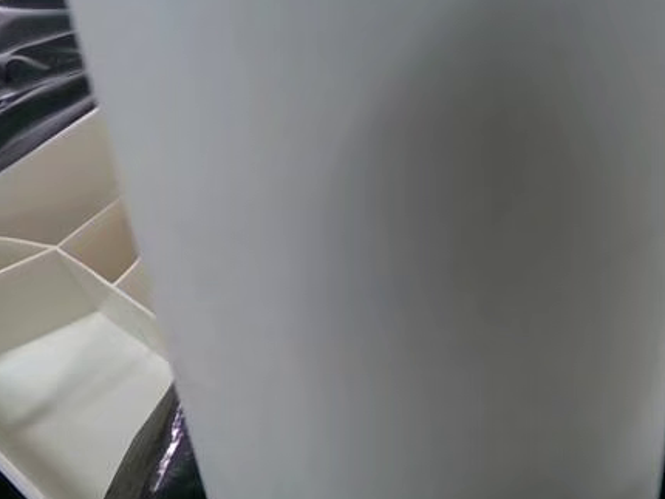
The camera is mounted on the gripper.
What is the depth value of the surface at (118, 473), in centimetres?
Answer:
About 6.9 cm from the camera.
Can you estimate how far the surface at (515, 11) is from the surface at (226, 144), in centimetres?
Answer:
Straight line: 2.4 cm.
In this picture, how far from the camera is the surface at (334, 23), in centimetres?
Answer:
Depth: 4.4 cm.
